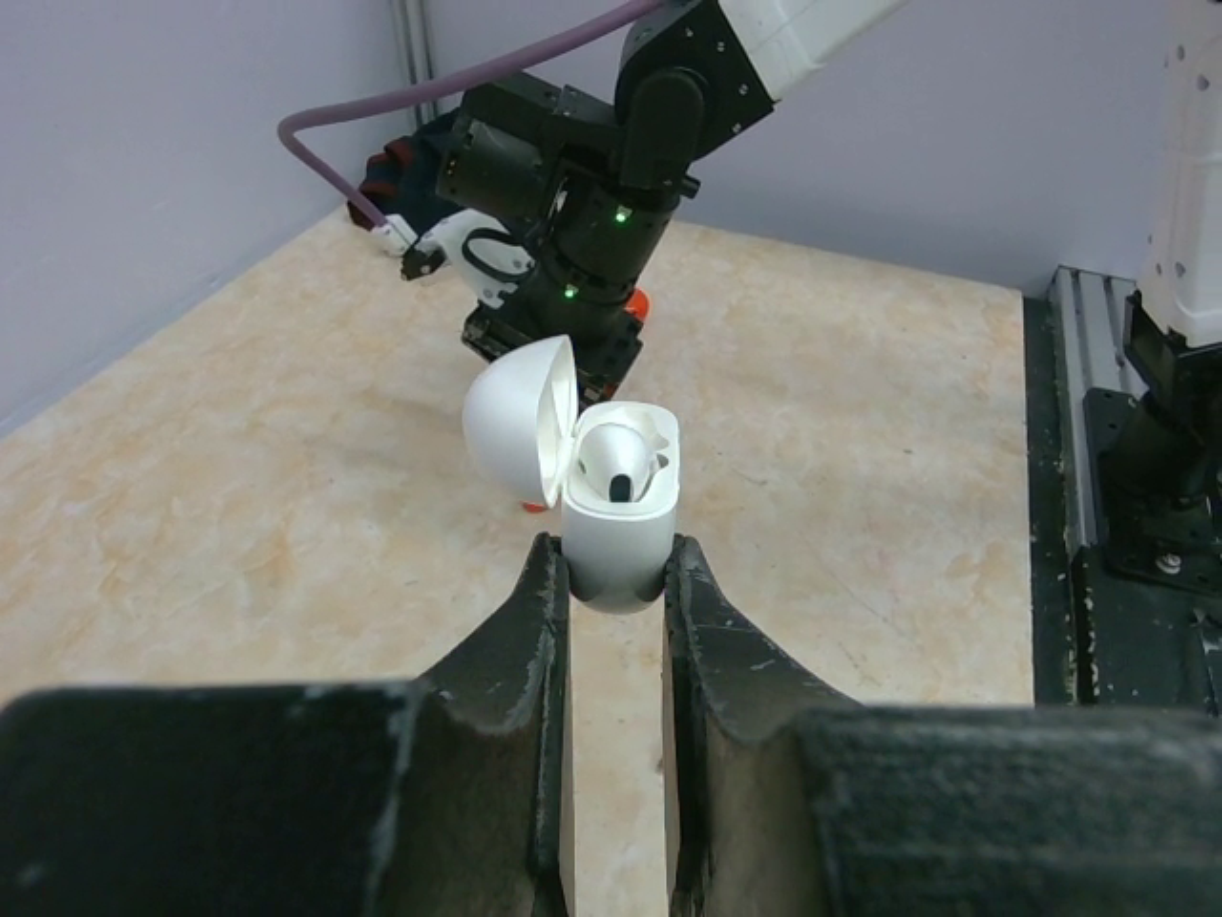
Q: the small white earbud at 617,463 how wide
A: 0.5 inches
Q: Estimate the real-world distance between the small white earbud at 617,463 and the white charging case at 524,430.
A: 0.6 inches
